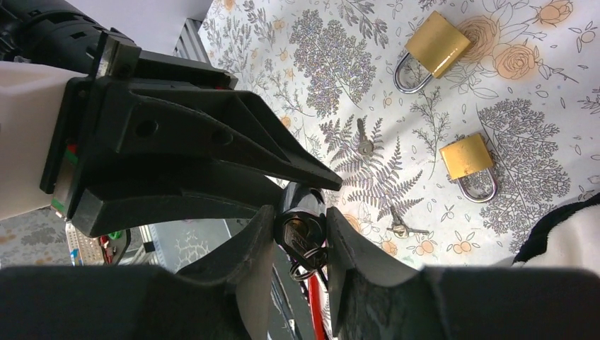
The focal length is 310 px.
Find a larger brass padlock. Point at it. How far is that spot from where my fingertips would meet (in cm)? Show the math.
Where the fingertips would meet: pixel (301, 211), depth ≈ 14.9 cm
Larger brass padlock: pixel (438, 44), depth ≈ 27.2 cm
Ahead = object depth − fingertip depth = 27.2 − 14.9 = 12.3 cm
Right of the fingertips ≈ 12.2 cm
Down from the fingertips ≈ -13.4 cm
Straight-line distance = √(ahead² + right² + down²) = √(12.3² + 12.2² + (-13.4)²) = 21.9 cm
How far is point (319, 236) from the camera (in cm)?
13.4
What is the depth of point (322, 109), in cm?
39.2
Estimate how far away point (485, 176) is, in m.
0.269
